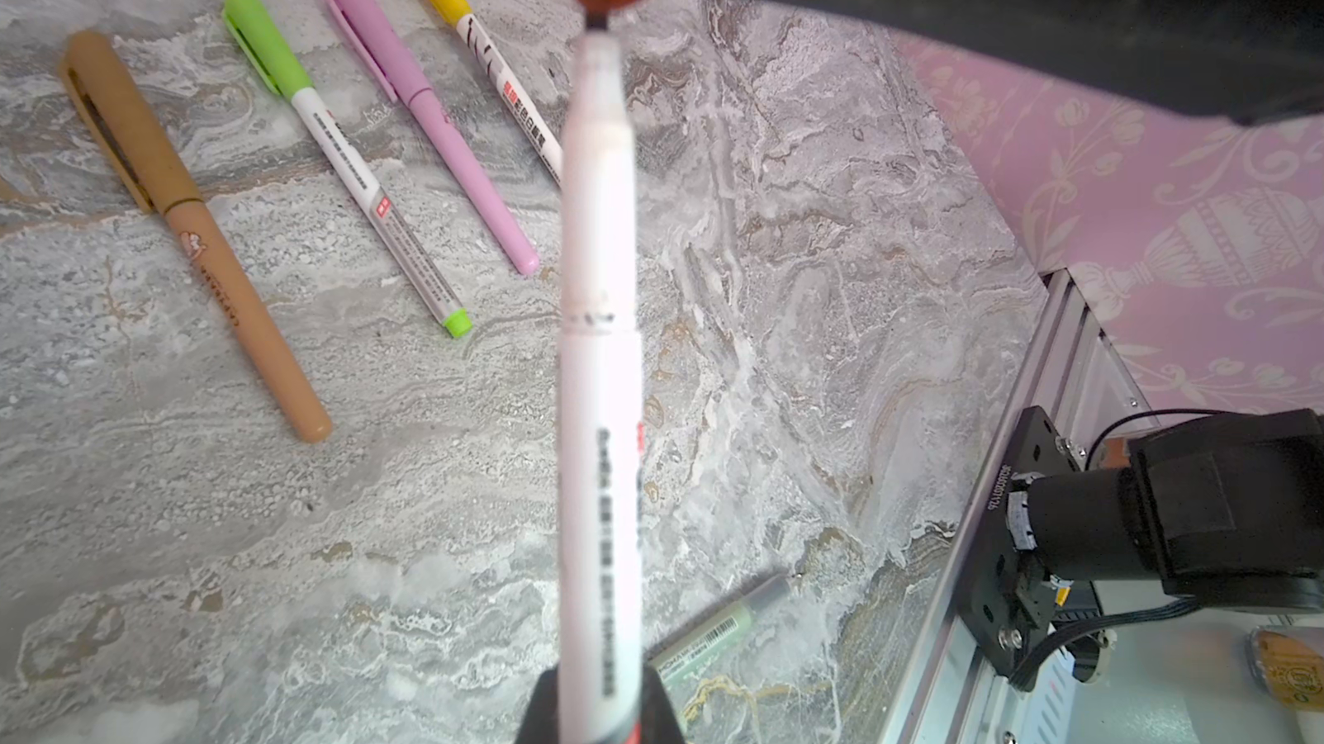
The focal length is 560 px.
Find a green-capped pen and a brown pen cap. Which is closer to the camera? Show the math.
Green-capped pen: pixel (248, 21), depth ≈ 20.1 cm
Brown pen cap: pixel (99, 82), depth ≈ 17.1 cm
Compare the depths: 17.1 < 20.1
Closer to the camera: brown pen cap
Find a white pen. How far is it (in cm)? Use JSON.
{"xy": [600, 340], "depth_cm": 6.1}
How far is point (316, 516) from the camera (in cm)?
17.9
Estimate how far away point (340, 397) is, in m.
0.192
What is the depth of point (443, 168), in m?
0.236
